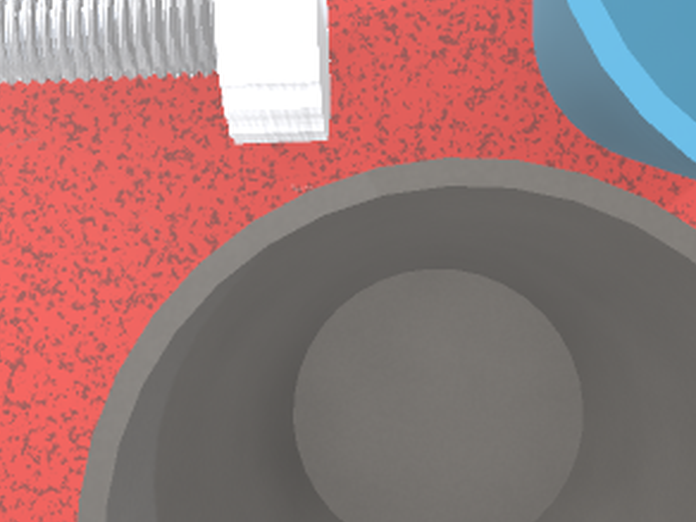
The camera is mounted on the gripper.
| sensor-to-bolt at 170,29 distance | 202 mm |
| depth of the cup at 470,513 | 224 mm |
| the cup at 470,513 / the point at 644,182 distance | 68 mm |
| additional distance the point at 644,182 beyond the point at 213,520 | 53 mm |
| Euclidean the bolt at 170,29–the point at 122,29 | 8 mm |
